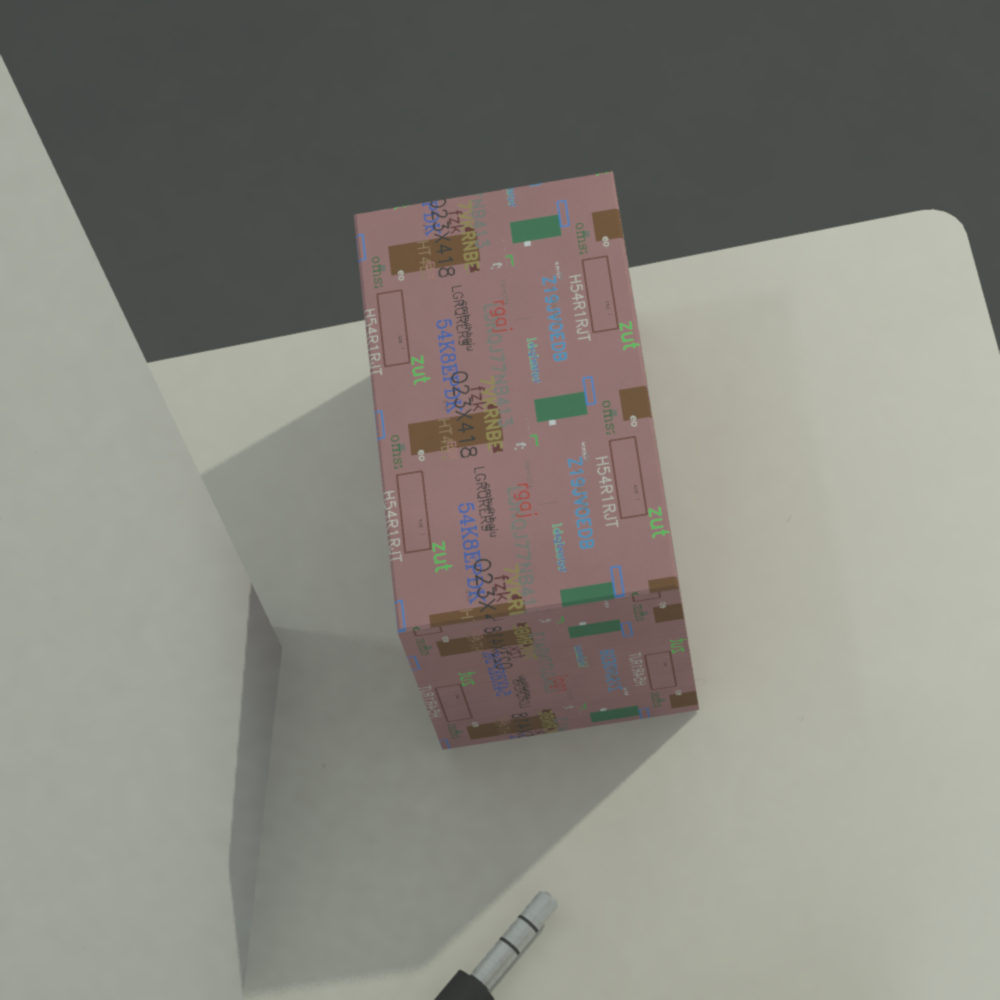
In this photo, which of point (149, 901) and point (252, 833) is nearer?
point (149, 901)

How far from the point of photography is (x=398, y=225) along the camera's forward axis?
2.450 ft

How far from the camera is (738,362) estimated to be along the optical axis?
0.80m

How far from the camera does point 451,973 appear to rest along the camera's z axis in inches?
28.77

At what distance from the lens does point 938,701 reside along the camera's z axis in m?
0.75

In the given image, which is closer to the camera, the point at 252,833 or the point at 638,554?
the point at 638,554

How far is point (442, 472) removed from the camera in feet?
2.33

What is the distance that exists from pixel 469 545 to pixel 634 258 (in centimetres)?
120.5

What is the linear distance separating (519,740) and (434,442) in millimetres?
93

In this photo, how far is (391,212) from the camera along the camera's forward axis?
0.75 meters

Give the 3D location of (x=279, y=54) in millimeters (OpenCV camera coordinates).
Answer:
(-157, -317, 2006)

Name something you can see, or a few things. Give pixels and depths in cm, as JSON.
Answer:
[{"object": "plug", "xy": [501, 953], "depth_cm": 72.2}]

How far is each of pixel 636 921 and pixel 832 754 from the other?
0.225 feet

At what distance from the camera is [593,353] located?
2.365 feet

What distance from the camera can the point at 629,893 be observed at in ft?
2.41

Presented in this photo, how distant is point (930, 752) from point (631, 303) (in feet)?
0.47

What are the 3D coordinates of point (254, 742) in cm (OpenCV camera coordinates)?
(-6.5, 6.4, 74.7)

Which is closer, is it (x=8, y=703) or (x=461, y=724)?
(x=8, y=703)
